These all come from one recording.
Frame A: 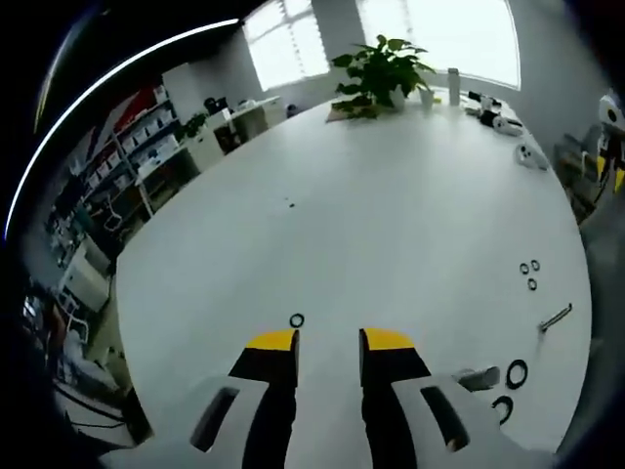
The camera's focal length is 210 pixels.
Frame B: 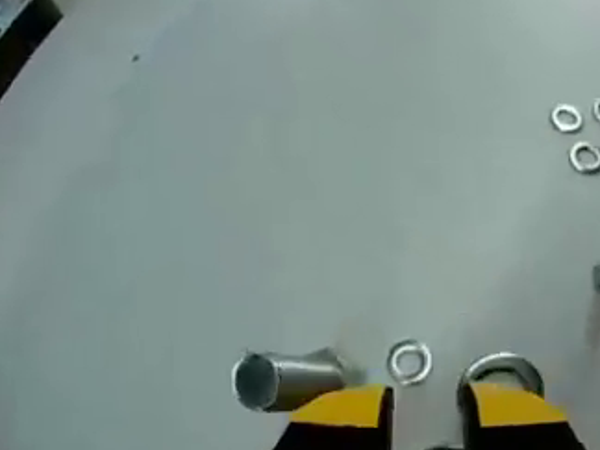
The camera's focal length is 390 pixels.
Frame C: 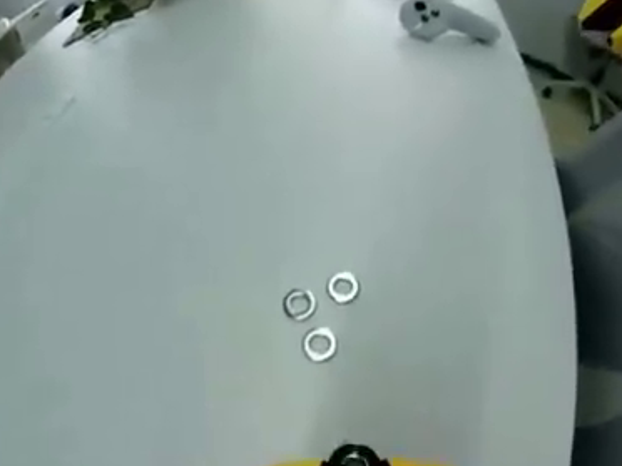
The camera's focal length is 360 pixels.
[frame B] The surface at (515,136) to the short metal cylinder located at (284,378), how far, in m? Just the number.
0.162

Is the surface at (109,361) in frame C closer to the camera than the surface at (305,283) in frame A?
yes

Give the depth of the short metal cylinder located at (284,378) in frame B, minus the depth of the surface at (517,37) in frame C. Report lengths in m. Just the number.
-1.526

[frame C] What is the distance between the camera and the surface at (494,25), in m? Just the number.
0.370

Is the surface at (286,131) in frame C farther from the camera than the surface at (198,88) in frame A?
no

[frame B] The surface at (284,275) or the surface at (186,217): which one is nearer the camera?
surface at (284,275)

